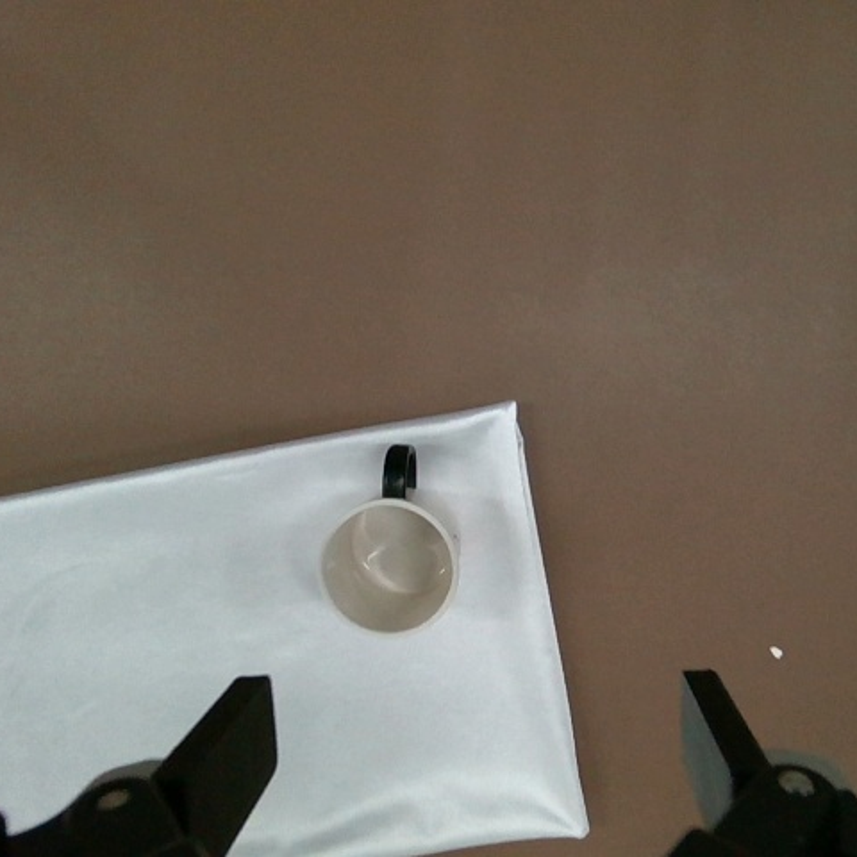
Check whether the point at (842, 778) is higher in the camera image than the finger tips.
no
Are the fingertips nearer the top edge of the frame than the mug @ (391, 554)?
no
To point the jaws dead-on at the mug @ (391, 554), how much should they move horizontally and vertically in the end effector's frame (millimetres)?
91 millimetres left, 81 millimetres down
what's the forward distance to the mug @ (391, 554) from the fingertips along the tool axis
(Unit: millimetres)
374 millimetres
